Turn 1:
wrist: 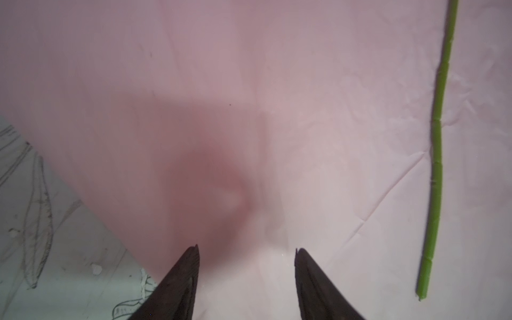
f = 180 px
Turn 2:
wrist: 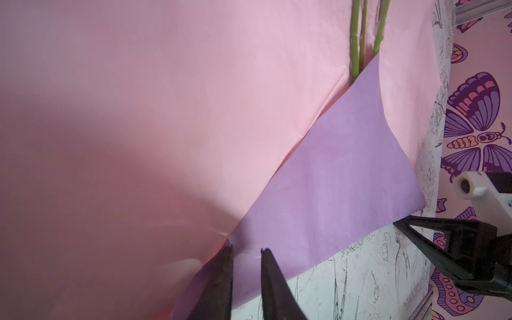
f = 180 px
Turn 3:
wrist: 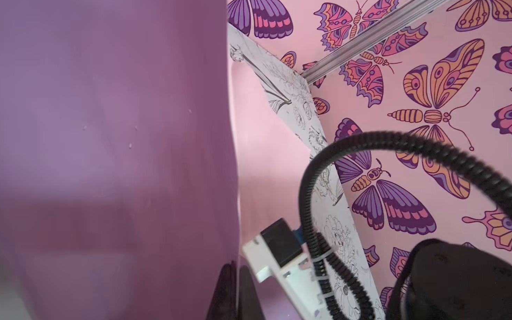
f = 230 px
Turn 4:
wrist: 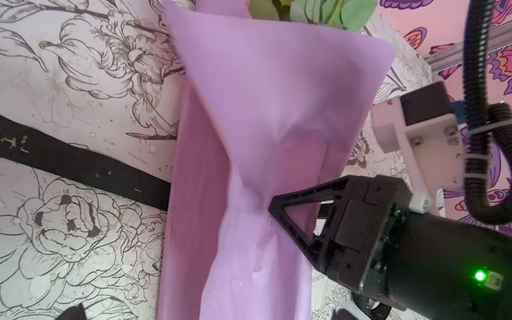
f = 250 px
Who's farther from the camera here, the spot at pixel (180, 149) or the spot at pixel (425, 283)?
spot at pixel (180, 149)
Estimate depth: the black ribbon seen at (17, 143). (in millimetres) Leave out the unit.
139
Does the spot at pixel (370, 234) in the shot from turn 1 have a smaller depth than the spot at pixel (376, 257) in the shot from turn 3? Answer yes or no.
yes
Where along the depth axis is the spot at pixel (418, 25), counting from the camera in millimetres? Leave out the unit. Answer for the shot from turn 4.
691
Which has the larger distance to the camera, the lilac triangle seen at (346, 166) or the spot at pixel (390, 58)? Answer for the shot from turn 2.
spot at pixel (390, 58)
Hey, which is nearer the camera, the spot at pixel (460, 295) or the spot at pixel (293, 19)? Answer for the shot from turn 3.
spot at pixel (460, 295)
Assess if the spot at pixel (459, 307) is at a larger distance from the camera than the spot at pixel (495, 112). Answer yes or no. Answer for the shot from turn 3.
no
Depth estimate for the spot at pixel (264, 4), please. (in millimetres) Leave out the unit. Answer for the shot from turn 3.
494
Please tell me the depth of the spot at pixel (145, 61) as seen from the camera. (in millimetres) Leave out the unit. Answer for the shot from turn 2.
68
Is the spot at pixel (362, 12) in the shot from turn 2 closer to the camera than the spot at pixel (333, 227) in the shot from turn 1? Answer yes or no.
no
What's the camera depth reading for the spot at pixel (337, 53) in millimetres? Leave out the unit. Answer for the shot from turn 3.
714
